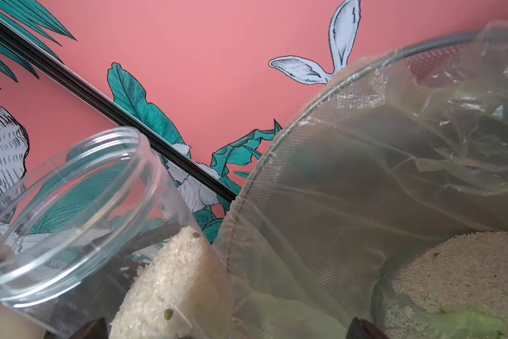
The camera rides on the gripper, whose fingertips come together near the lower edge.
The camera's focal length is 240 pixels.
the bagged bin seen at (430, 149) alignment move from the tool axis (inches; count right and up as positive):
8.0, 0.5
